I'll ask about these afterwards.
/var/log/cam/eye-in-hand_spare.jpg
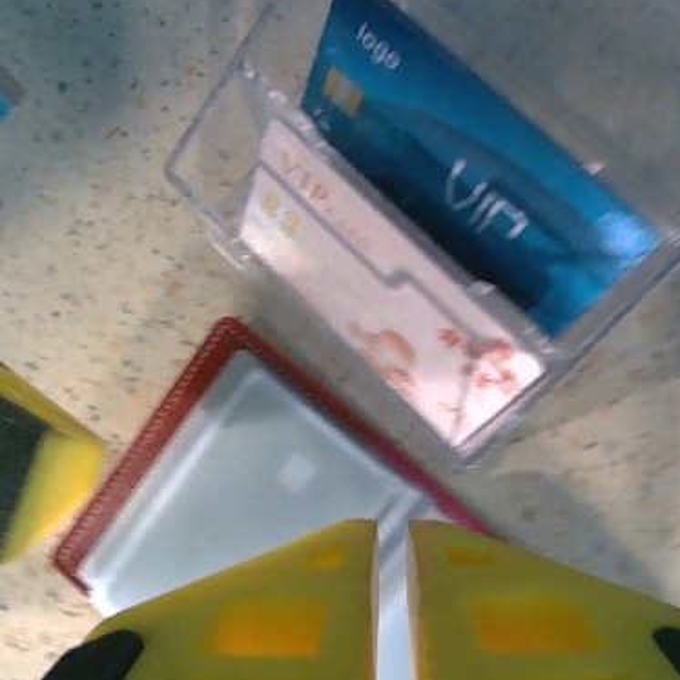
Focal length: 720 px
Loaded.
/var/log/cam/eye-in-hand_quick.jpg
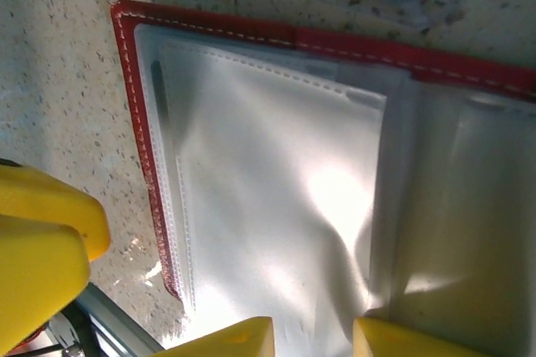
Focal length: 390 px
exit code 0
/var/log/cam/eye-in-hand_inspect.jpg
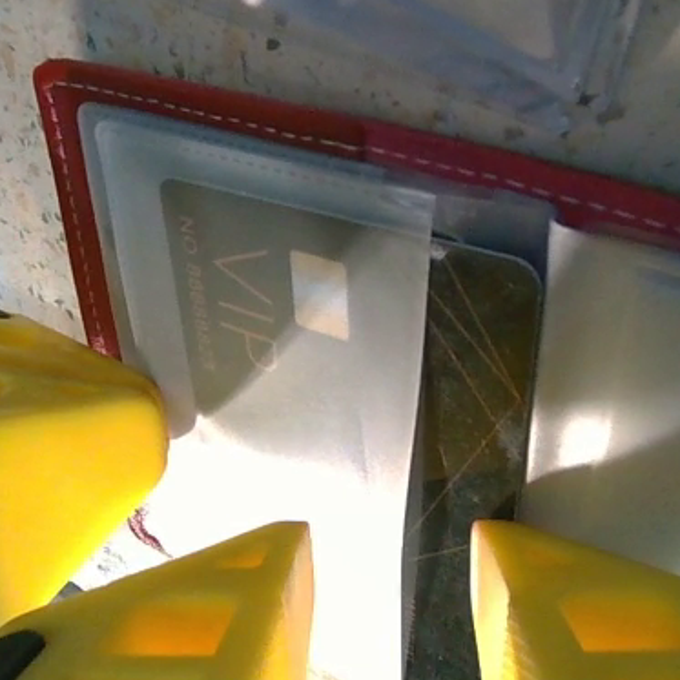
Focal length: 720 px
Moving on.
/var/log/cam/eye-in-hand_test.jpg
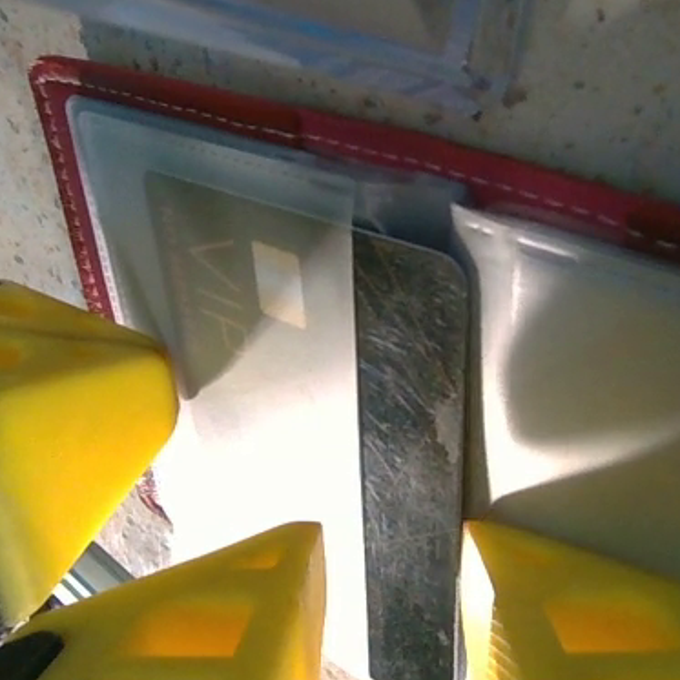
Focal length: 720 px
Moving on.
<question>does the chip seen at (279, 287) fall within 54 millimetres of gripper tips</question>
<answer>Yes.</answer>
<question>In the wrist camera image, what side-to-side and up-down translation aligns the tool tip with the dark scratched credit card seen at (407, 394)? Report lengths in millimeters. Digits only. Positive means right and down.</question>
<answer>[2, -23]</answer>
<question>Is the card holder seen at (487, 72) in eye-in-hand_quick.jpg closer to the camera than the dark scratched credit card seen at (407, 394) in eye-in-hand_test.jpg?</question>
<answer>Yes.</answer>
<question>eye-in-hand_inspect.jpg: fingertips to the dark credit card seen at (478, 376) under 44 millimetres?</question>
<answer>Yes.</answer>
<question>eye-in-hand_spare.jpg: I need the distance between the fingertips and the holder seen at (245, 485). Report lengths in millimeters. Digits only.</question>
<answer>125</answer>
